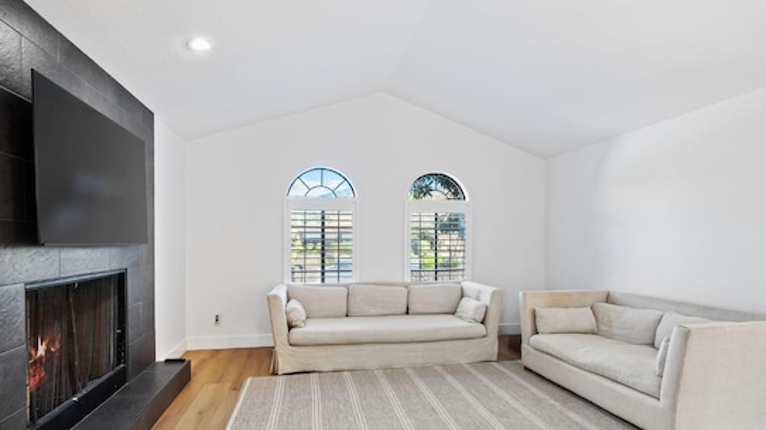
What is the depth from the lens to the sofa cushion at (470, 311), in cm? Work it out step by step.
Edges: (456, 308), (485, 316)
True size parallel to the image plane ~ 31.2 cm
Apparent size = sqrt((485 - 456)**2 + (316 - 308)**2) = 30 px
Focal length ~ 420 px
Distance = focal length * true size / apparent size = 420 * 31.2 / 30 = 436.8 cm
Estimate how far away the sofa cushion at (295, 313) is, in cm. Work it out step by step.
Edges: (295, 299), (295, 328)
True size parallel to the image plane ~ 27.1 cm
Apparent size = 328 - 299 = 29 px
Distance = focal length * true size / apparent size = 420 * 27.1 / 29 = 392.5 cm
